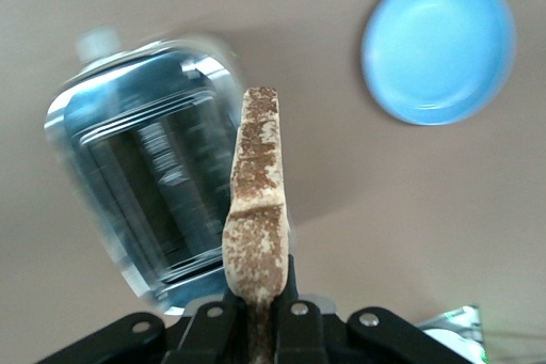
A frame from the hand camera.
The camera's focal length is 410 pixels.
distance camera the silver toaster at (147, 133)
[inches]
Approx. 13.6 inches.

